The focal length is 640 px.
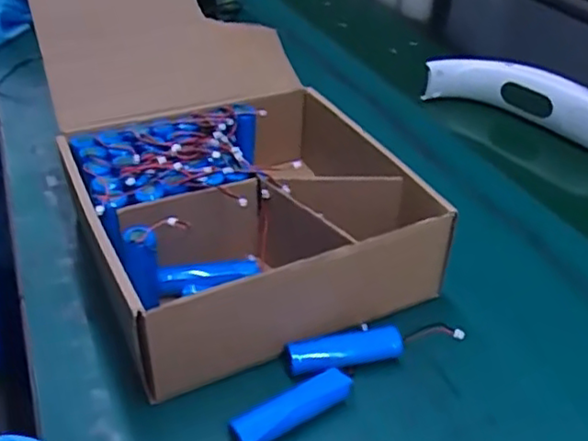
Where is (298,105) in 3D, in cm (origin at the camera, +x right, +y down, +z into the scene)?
(0.3, -9.4, 52.1)

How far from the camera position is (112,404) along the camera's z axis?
0.361m

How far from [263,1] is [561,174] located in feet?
1.582

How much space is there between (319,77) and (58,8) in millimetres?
319

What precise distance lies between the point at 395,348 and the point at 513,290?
12.4 cm

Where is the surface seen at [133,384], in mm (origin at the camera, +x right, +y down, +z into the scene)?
(-90, 91, 369)

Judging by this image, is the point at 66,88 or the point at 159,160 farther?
the point at 66,88

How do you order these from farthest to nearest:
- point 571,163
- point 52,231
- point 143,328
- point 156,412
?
1. point 571,163
2. point 52,231
3. point 156,412
4. point 143,328

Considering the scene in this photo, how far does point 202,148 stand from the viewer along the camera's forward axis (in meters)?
0.436

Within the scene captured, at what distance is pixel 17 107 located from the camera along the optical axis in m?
0.658

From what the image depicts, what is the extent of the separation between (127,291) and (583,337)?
0.287 meters

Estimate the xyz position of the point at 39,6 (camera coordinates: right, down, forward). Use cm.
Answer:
(-19.4, -16.3, 48.6)

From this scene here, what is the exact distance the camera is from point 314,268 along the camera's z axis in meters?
0.353

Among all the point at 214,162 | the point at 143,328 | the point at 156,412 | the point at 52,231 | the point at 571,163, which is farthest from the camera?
the point at 571,163

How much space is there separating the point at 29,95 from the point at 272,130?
0.286 m

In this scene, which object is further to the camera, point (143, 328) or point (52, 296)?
point (52, 296)

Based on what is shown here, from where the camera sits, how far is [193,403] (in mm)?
361

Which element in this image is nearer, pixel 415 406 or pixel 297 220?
pixel 415 406

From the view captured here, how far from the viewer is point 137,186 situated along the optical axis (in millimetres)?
407

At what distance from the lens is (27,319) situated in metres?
0.413

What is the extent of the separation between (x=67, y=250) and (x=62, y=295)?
1.66 inches

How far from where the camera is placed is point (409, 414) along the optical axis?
1.171ft

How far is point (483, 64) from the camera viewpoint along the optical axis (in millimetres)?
645
